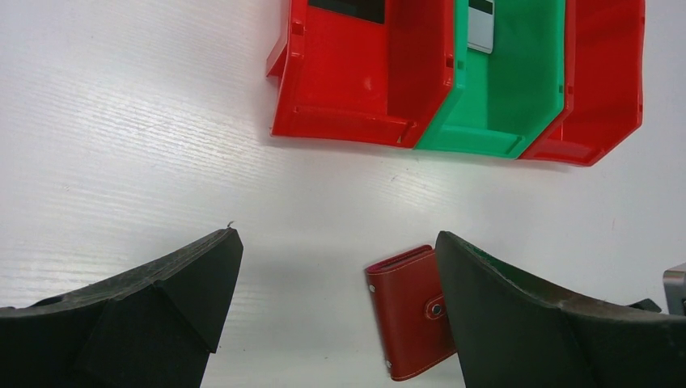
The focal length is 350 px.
### Find the depth of the point at (277, 350).
[A] 11.0 in
[B] 22.2 in
A

### Length of the straight line joining the point at (23, 244) and the point at (271, 148)?
[A] 6.6 in
[B] 12.1 in
A

### Compare the point at (271, 148) with the point at (426, 227): which one is closer to the camera?
[A] the point at (271, 148)
[B] the point at (426, 227)
A

